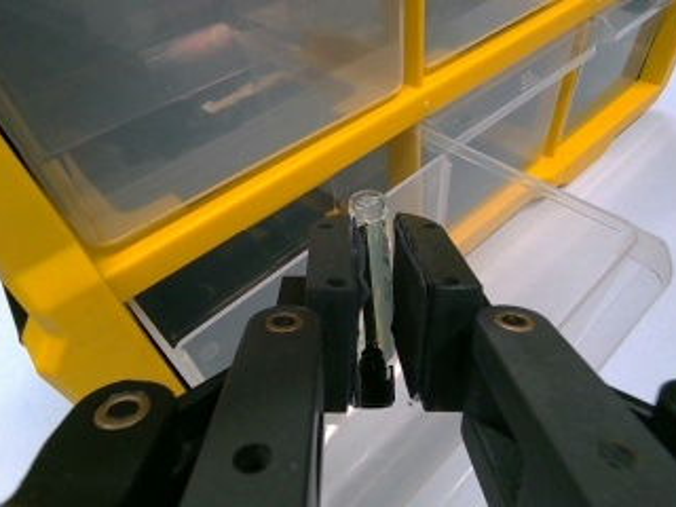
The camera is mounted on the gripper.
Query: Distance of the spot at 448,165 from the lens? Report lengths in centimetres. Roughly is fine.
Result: 17 centimetres.
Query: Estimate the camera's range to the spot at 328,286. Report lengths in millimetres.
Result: 82 millimetres.
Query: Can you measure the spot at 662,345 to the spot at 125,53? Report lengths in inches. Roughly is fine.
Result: 10 inches.
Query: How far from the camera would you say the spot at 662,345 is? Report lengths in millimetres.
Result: 213 millimetres.
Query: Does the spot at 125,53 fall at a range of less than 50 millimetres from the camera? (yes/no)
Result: No.
